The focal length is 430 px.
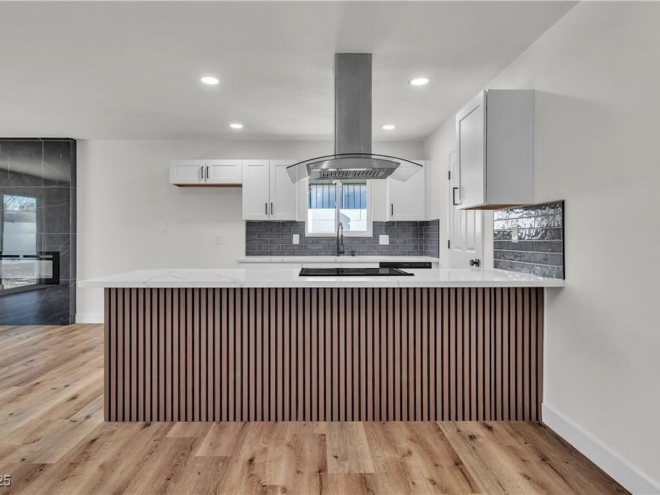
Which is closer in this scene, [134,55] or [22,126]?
[134,55]

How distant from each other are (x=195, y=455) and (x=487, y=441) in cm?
152

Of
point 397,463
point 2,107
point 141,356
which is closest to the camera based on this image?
point 397,463

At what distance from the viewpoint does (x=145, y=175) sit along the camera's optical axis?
5266mm

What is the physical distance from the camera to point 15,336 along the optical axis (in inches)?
182

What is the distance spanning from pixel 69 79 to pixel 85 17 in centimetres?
109

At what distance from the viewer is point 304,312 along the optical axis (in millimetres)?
2571

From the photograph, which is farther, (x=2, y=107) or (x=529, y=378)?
(x=2, y=107)

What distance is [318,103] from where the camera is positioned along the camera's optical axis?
151 inches

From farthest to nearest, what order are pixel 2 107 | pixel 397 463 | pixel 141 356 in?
pixel 2 107, pixel 141 356, pixel 397 463

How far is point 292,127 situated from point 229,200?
50.7 inches

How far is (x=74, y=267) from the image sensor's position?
5246 mm

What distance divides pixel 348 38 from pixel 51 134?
13.4 feet

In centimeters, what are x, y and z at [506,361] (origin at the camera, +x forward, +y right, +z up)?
(261, 105, -68)

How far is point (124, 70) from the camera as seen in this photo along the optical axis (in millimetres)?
3073

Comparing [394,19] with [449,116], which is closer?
[394,19]

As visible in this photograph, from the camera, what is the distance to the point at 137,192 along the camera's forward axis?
207 inches

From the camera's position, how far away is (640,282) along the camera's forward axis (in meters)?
1.83

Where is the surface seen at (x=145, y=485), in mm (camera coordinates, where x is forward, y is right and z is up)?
(1866, -812, -1044)

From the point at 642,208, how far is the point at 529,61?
1391mm

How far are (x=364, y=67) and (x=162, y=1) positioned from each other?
1274mm

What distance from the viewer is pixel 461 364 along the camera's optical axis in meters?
2.60

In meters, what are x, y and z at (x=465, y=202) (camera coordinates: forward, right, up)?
(2.88, 0.89, 0.30)
